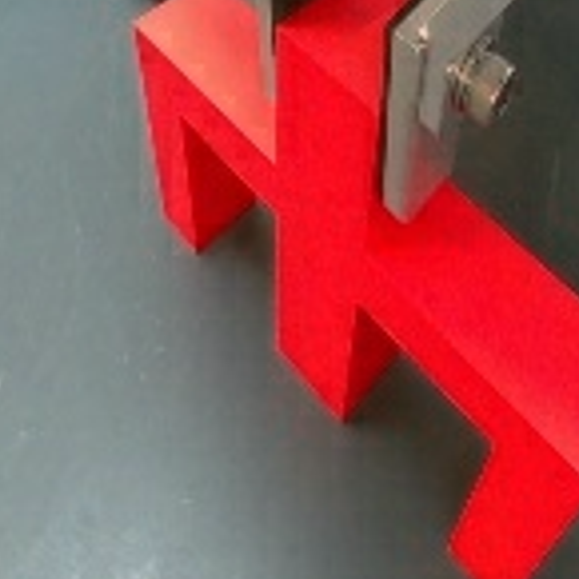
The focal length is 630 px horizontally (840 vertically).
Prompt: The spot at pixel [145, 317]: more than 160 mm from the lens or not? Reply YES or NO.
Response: YES

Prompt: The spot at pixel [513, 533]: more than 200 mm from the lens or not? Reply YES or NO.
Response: NO

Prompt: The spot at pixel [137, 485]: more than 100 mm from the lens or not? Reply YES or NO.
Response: YES

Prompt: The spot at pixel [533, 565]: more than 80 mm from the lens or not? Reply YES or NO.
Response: YES

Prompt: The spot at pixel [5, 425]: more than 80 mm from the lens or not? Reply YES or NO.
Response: YES

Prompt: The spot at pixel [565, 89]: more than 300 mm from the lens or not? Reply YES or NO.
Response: NO

